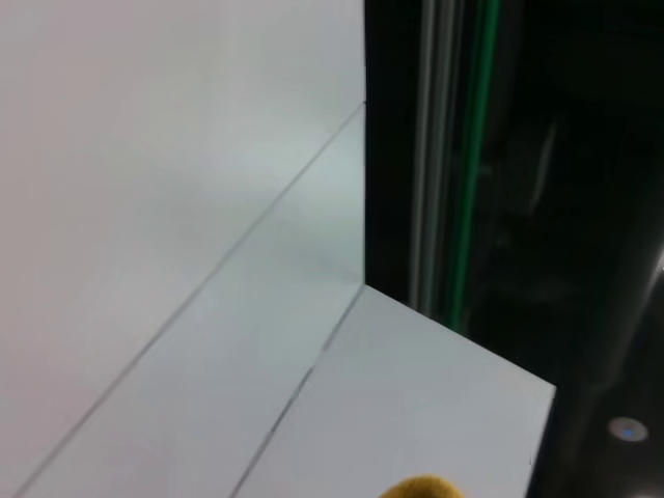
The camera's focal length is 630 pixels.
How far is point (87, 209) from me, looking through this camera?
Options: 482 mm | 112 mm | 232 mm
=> 482 mm
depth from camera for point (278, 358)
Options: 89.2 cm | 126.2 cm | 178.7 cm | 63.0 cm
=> 89.2 cm
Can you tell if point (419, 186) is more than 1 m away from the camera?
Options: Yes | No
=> Yes
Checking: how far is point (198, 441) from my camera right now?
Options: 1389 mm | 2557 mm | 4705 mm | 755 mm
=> 755 mm
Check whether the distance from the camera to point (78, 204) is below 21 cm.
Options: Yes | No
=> No
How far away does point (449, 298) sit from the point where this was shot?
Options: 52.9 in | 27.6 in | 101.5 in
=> 101.5 in
